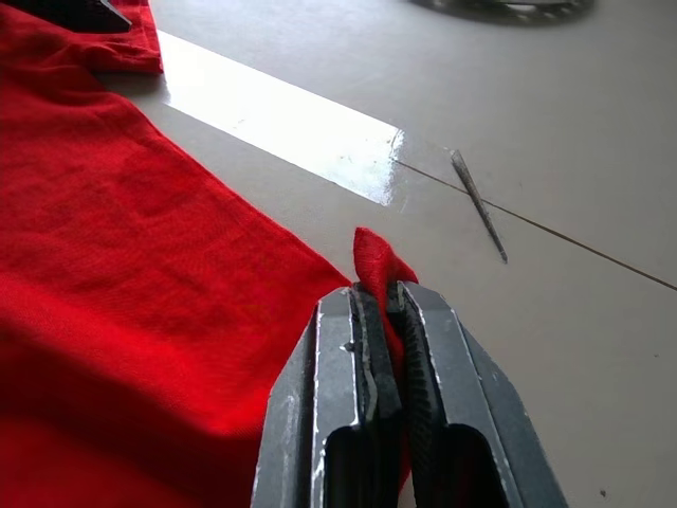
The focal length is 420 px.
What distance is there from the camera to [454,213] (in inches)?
7.45

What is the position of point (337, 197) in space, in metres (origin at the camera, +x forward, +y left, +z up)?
(0.187, 0.000, 0.025)

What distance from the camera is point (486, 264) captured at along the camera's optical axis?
0.170m

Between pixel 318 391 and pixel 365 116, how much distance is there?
19.3 cm

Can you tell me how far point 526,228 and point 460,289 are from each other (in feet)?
0.166

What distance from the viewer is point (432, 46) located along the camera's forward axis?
286 mm

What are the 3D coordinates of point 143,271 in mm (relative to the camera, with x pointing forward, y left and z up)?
(151, 71, -7)

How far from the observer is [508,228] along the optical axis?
184 mm

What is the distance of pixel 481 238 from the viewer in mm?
180

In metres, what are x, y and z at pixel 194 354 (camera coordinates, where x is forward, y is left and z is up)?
(0.127, 0.044, -0.031)

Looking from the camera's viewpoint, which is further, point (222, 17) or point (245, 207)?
point (222, 17)

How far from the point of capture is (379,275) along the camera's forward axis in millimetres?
95

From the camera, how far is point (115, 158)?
0.186 m

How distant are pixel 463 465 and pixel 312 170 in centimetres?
15.6

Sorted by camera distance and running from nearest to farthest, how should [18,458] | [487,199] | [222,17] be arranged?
[18,458] → [487,199] → [222,17]

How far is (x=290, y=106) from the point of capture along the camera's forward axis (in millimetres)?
229

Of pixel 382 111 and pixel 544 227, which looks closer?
pixel 544 227

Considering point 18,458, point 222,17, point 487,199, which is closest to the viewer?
point 18,458

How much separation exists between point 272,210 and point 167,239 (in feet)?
0.142

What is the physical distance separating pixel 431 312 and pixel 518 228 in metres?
0.127

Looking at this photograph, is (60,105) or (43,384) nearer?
(43,384)

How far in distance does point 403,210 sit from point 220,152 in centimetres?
9.1

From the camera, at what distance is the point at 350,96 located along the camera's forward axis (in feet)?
0.786
